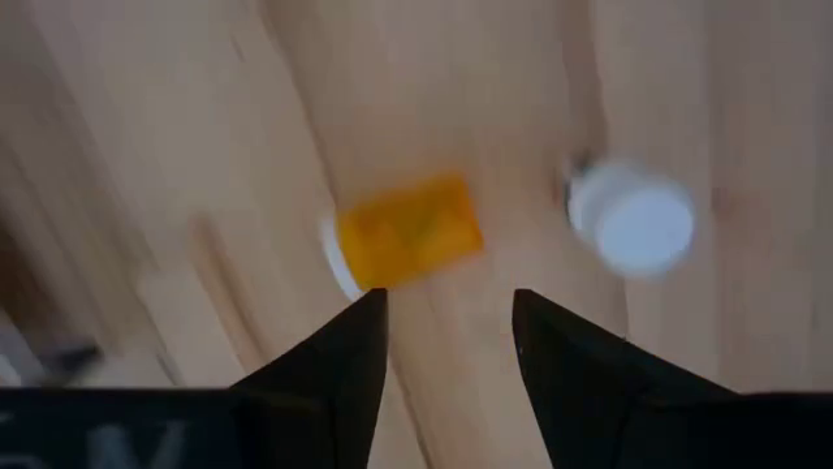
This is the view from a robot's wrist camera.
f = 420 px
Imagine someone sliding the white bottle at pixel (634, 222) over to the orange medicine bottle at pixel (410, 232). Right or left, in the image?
left
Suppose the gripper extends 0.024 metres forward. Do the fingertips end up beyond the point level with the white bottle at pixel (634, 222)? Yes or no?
no
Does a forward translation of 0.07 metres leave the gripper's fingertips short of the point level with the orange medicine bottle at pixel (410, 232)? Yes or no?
yes
